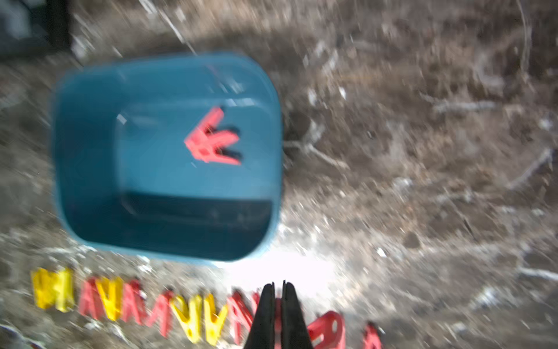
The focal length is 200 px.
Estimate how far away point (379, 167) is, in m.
0.20
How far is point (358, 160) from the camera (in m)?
0.20
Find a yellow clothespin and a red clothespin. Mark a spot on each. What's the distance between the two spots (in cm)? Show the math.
Yellow clothespin: at (214, 320), depth: about 24.2 cm
Red clothespin: at (204, 142), depth: about 22.1 cm
Gap in the image plane: about 20.1 cm
Depth gap = 24.2 - 22.1 = 2.1 cm
Distance = sqrt(gap in the image plane^2 + depth gap^2) = sqrt(20.1^2 + 2.1^2) = 20.2 cm
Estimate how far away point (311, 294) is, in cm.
22.3
